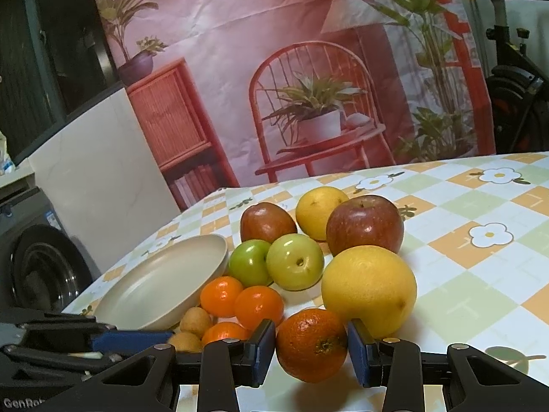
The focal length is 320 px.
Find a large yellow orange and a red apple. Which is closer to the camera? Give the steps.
Large yellow orange: at (367, 282), depth ≈ 17.1 cm
Red apple: at (369, 219), depth ≈ 22.9 cm
Depths: 17.1 < 22.9
Closer: large yellow orange
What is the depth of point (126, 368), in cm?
7.4
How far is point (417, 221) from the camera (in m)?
0.304
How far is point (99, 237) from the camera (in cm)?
119.9
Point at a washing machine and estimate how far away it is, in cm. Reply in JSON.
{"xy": [58, 271], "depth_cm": 102.7}
